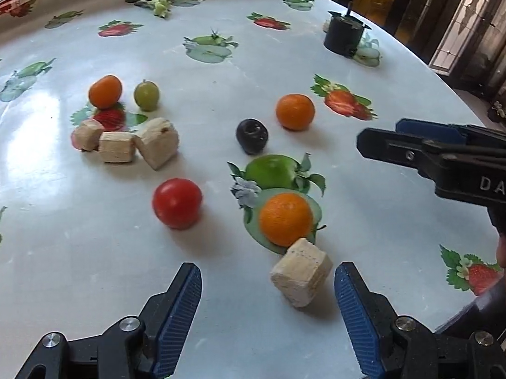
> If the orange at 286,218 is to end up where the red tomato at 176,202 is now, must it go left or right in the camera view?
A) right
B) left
B) left
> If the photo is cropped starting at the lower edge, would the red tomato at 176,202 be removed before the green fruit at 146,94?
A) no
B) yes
B) yes
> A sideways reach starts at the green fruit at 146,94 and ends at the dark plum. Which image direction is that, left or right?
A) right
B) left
A) right
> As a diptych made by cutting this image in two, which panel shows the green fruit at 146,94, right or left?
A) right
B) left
B) left
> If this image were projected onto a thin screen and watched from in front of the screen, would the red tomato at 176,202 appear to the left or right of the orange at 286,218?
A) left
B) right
A) left
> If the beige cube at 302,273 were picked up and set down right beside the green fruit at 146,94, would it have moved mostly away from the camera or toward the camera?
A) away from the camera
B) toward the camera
A) away from the camera
